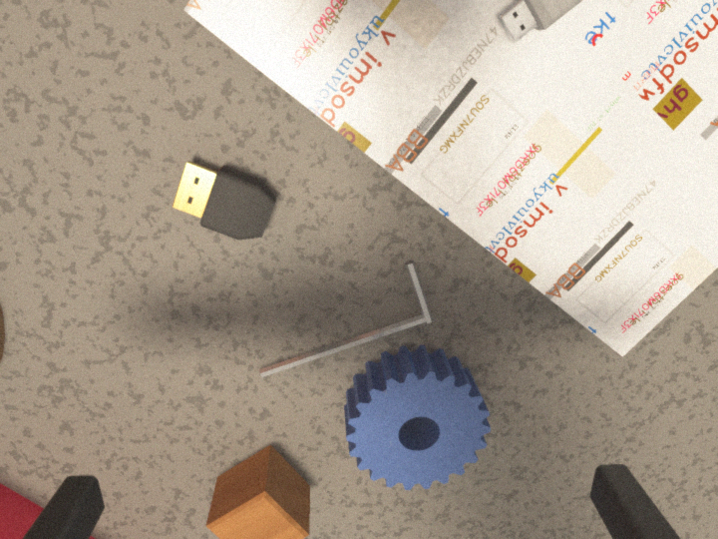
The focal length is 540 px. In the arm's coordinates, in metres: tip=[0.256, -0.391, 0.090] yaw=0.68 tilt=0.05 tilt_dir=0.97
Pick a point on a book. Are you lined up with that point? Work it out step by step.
Book: at (525, 131)
Where the gripper would land: (337, 321)
Offset right in the image ≈ 0.054 m
Offset up in the image ≈ 0.064 m
Image right, in the arm's axes = (cos(yaw), sin(yaw)) = (cos(0.68), sin(0.68)) = (0.778, 0.629)
Image up, in the arm's axes = (-sin(yaw), cos(yaw)) = (-0.629, 0.778)
Move = offset right × image right + offset up × image up = 0.054 × (0.778, 0.629) + 0.064 × (-0.629, 0.778) = (0.002, 0.084) m
Goal = tip + move = (0.256, -0.391) + (0.002, 0.084) = (0.258, -0.307) m
Distance to move = √(0.002² + 0.084²) = 0.084 m
Lined up (within 0.02 m)? 0.084 ≥ 0.02, so no
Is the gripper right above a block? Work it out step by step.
Block: at (260, 500)
Where the gripper would land: (337, 321)
Offset right in the image ≈ -0.028 m
Offset up in the image ≈ -0.052 m
Image right, in the arm's axes = (cos(yaw), sin(yaw)) = (cos(0.68), sin(0.68)) = (0.778, 0.629)
Image up, in the arm's axes = (-sin(yaw), cos(yaw)) = (-0.629, 0.778)
Move = offset right × image right + offset up × image up = -0.028 × (0.778, 0.629) + (-0.052) × (-0.629, 0.778) = (0.011, -0.058) m
Goal = tip + move = (0.256, -0.391) + (0.011, -0.058) = (0.267, -0.449) m
Distance to move = √(0.011² + (-0.058)²) = 0.059 m
Lined up (within 0.02 m)? 0.059 ≥ 0.02, so no
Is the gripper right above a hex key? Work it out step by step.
Hex key: at (368, 335)
Where the gripper would land: (337, 321)
Offset right in the image ≈ 0.010 m
Offset up in the image ≈ -0.005 m
Image right, in the arm's axes = (cos(yaw), sin(yaw)) = (cos(0.68), sin(0.68)) = (0.778, 0.629)
Image up, in the arm's axes = (-sin(yaw), cos(yaw)) = (-0.629, 0.778)
Move = offset right × image right + offset up × image up = 0.010 × (0.778, 0.629) + (-0.005) × (-0.629, 0.778) = (0.011, 0.002) m
Goal = tip + move = (0.256, -0.391) + (0.011, 0.002) = (0.267, -0.389) m
Distance to move = √(0.011² + 0.002²) = 0.011 m
Lined up (within 0.02 m)? 0.011 < 0.02, so yes
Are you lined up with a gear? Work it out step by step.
Gear: at (419, 438)
Where the gripper would land: (337, 321)
Offset right in the image ≈ 0.028 m
Offset up in the image ≈ -0.042 m
Image right, in the arm's axes = (cos(yaw), sin(yaw)) = (cos(0.68), sin(0.68)) = (0.778, 0.629)
Image up, in the arm's axes = (-sin(yaw), cos(yaw)) = (-0.629, 0.778)
Move = offset right × image right + offset up × image up = 0.028 × (0.778, 0.629) + (-0.042) × (-0.629, 0.778) = (0.048, -0.015) m
Goal = tip + move = (0.256, -0.391) + (0.048, -0.015) = (0.304, -0.406) m
Distance to move = √(0.048² + (-0.015)²) = 0.050 m
Lined up (within 0.02 m)? 0.050 ≥ 0.02, so no
